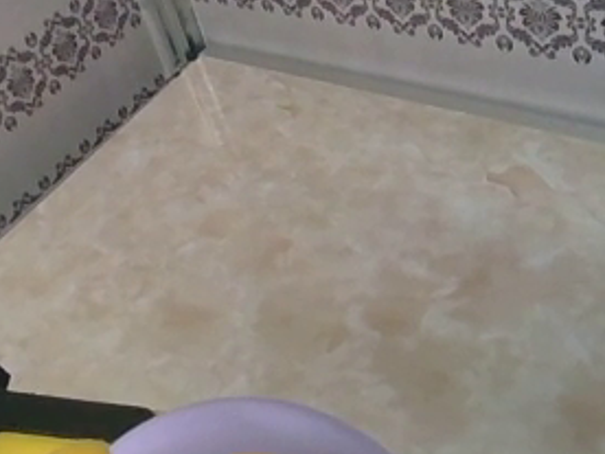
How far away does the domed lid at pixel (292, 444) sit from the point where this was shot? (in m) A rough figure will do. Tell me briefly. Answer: From the lens, the domed lid at pixel (292, 444) is about 0.10 m away.
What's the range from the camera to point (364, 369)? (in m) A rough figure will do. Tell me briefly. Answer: The camera sees point (364, 369) at a depth of 0.56 m.
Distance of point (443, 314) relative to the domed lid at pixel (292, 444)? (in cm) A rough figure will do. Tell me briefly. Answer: The real-world distance between the domed lid at pixel (292, 444) and point (443, 314) is approximately 48 cm.
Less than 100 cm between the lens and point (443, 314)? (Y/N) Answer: Y
